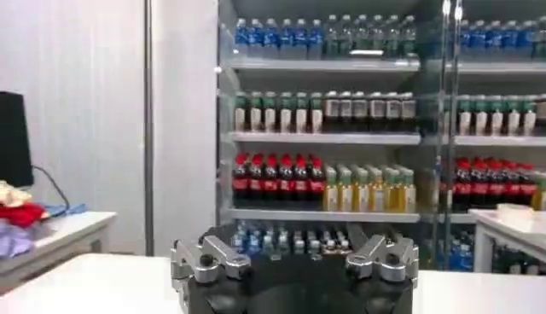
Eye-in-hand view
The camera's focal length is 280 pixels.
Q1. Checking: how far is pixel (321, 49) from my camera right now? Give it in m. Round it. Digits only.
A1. 1.3

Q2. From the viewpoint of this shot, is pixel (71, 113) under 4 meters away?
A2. yes

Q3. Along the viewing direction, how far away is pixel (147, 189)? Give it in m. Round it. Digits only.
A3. 1.9

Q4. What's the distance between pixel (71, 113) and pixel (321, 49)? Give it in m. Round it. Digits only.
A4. 1.8

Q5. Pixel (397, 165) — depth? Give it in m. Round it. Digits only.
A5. 1.5

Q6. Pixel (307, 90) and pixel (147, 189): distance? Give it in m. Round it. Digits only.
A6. 1.3

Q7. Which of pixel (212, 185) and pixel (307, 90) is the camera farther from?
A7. pixel (212, 185)

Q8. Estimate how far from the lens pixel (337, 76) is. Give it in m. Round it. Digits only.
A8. 1.4

